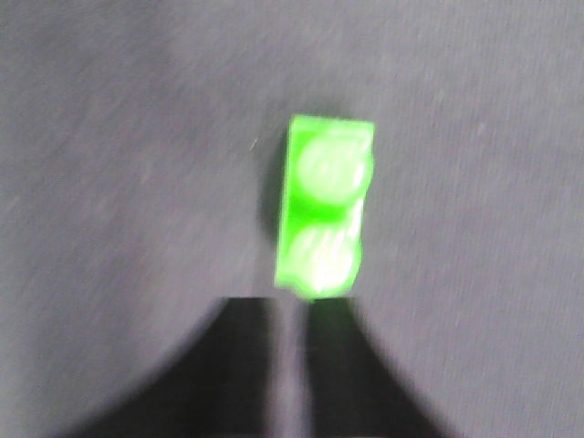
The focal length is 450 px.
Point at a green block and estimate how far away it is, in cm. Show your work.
Position in the image: (329, 157)
Edges: (281, 205), (362, 213)
Span in pixels = √((362 - 281)² + (213 - 205)²) = 81 px
True span ≈ 3.0 cm
Distance = focal length × true span / span in pixels = 450 × 3.0 / 81 = 16.7 cm
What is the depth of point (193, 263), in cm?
20.4
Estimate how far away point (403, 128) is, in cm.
18.8
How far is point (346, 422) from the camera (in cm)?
6.5
